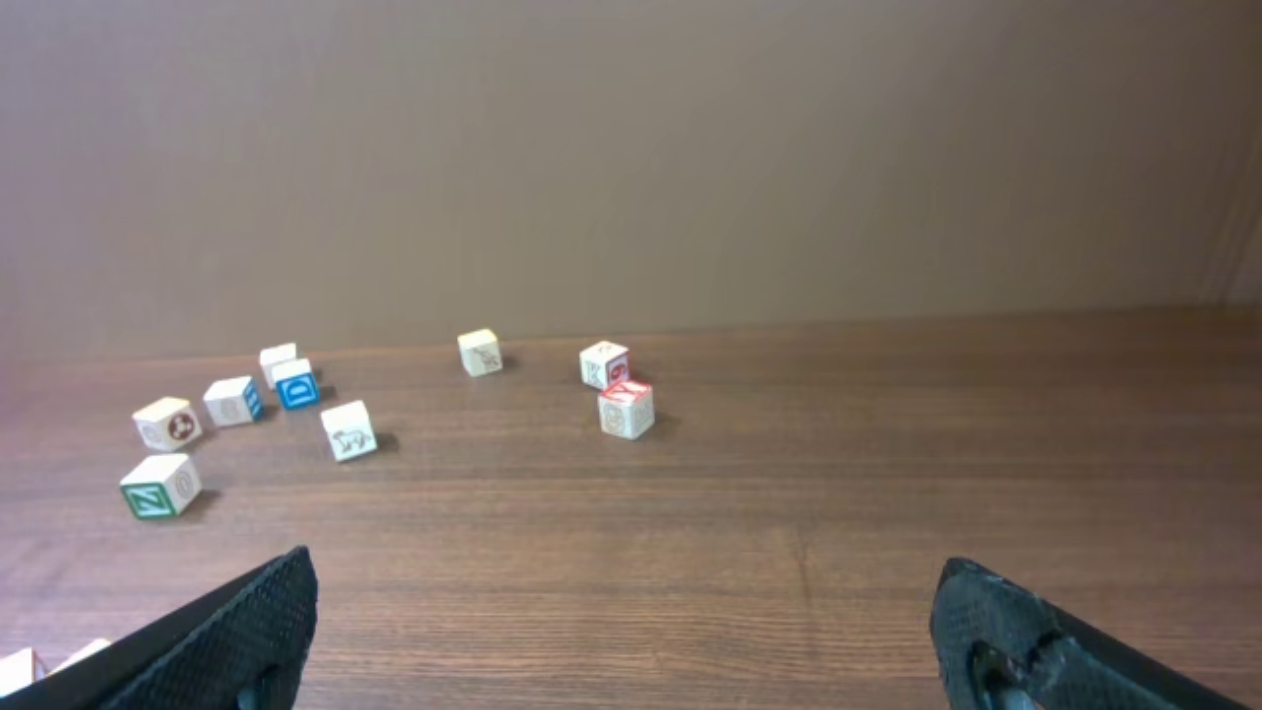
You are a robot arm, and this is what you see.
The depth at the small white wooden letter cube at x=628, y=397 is 461 mm.
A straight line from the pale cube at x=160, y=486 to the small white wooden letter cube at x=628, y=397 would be 314 mm long.
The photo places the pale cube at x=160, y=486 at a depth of 414 mm.
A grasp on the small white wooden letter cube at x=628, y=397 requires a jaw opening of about 39 mm.
